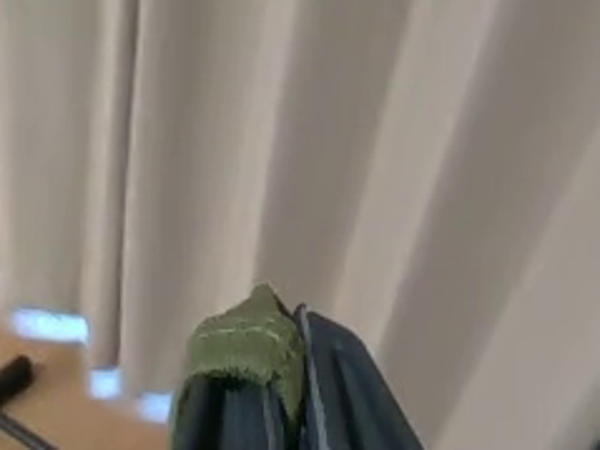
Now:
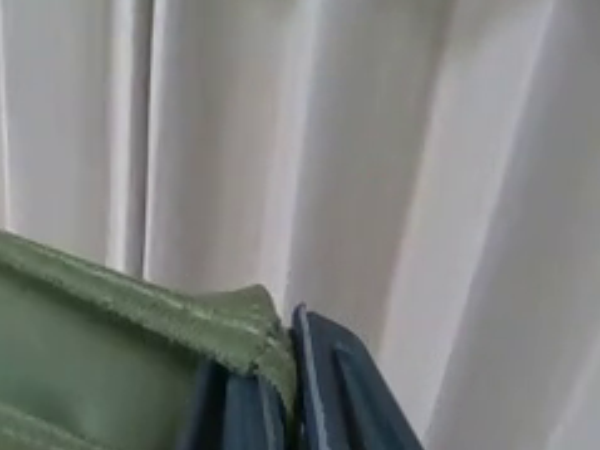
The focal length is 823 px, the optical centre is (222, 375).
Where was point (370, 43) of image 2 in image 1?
out of view
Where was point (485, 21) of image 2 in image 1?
out of view
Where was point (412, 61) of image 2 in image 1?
out of view
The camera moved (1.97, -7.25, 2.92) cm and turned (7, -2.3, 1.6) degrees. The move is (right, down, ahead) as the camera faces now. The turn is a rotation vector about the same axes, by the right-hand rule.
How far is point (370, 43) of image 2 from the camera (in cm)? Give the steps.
In image 1: out of view, so can't triangulate
Estimated depth: about 62.1 cm
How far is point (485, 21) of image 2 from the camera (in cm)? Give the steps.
In image 1: out of view, so can't triangulate
Estimated depth: about 61.7 cm
